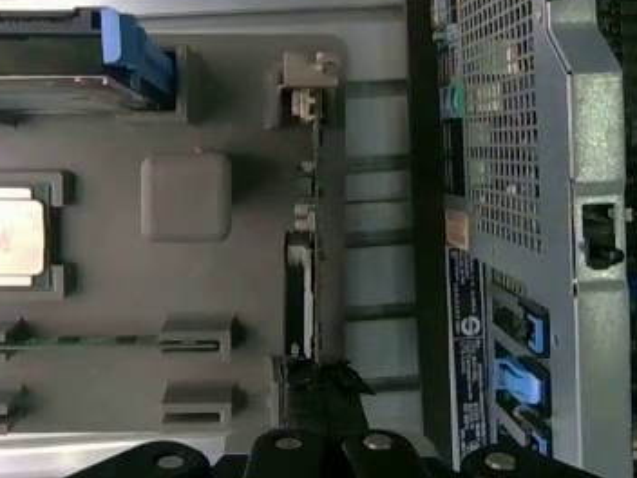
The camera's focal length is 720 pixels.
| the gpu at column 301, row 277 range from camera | 304 mm |
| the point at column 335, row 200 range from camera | 380 mm |
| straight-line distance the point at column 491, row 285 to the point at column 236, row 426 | 150 mm |
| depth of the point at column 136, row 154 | 365 mm |
